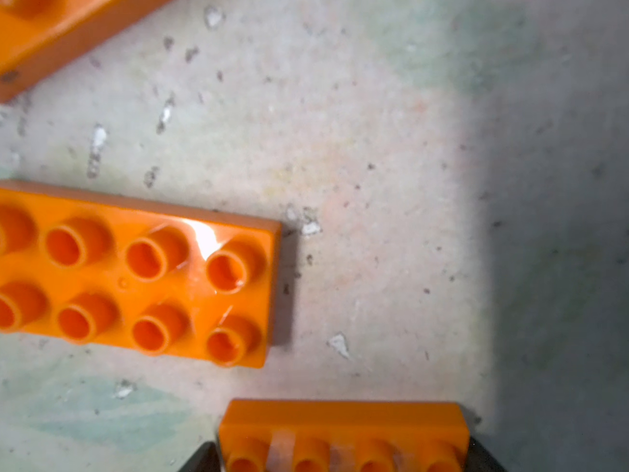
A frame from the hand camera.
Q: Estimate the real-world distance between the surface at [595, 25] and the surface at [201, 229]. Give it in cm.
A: approx. 8.3 centimeters
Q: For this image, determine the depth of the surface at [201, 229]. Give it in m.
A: approx. 0.069 meters
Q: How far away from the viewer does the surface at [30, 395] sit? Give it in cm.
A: approx. 9.5 centimeters
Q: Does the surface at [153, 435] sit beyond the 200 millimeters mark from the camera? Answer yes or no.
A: no
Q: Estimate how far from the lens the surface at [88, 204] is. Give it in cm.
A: approx. 7.0 centimeters
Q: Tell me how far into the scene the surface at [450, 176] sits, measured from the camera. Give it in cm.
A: approx. 7.0 centimeters
